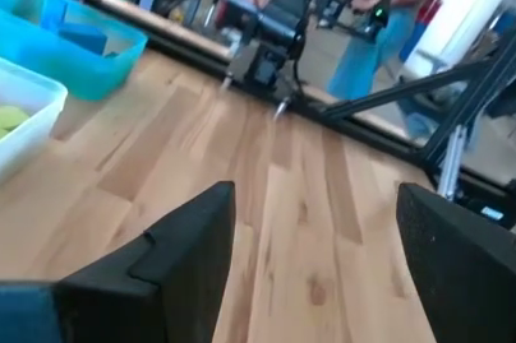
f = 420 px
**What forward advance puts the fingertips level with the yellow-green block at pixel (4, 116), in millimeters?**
Roughly 255 millimeters.

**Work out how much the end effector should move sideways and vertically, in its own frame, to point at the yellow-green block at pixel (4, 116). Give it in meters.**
0.266 meters left; 0.058 meters down.

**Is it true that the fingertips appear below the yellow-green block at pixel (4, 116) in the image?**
Yes.

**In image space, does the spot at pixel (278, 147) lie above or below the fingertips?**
Above.

